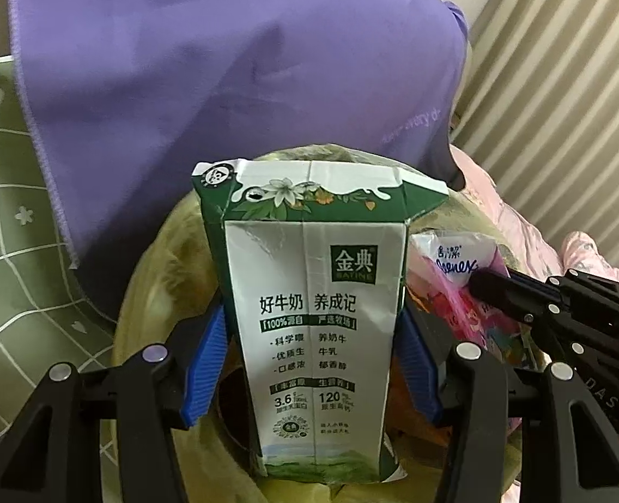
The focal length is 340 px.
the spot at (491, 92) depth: 57 inches.
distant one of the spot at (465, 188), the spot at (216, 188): The spot at (465, 188).
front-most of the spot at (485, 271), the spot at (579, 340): The spot at (579, 340).
